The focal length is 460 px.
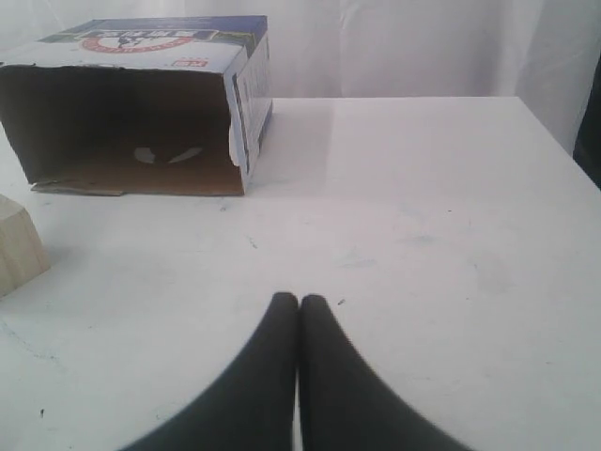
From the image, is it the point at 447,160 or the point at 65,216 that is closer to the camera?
the point at 65,216

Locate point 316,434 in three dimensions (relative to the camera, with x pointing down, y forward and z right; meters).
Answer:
(0.032, 0.065, 0.002)

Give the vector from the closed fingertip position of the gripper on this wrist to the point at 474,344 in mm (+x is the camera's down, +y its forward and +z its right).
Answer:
(62, 194, 119)

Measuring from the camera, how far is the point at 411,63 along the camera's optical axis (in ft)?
2.488

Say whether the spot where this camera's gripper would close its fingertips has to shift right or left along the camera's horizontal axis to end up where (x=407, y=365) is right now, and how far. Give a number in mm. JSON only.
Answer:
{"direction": "right", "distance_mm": 70}

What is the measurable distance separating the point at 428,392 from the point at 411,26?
60.1 centimetres

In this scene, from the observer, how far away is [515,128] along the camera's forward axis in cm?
60.5

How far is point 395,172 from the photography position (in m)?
0.520

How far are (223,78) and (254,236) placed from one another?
0.478ft

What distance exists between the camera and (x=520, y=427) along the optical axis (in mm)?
263

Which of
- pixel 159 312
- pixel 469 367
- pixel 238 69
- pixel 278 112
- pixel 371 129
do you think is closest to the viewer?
pixel 469 367

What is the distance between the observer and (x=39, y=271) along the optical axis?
15.56 inches

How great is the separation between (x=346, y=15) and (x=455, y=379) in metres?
0.594

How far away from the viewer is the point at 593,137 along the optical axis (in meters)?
0.782

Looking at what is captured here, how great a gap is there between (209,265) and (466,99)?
493 mm

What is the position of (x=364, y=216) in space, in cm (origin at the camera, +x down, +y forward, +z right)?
(1.1, 45.0, 6.4)

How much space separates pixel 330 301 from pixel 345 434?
29.6 cm

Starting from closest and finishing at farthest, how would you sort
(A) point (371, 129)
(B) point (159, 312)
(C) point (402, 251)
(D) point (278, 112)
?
1. (B) point (159, 312)
2. (C) point (402, 251)
3. (A) point (371, 129)
4. (D) point (278, 112)

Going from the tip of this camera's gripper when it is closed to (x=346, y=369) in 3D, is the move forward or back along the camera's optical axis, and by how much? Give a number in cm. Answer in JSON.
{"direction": "back", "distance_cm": 3.9}

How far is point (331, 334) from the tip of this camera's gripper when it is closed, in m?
0.027

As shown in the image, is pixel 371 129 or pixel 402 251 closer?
pixel 402 251

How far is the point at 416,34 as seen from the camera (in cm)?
73.5

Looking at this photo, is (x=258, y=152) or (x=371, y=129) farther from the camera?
(x=371, y=129)

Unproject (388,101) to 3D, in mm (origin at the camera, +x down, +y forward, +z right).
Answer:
(-157, 706, 136)

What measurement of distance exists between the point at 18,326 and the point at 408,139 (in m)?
0.459

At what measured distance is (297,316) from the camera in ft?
0.336

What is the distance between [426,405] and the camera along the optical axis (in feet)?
0.911
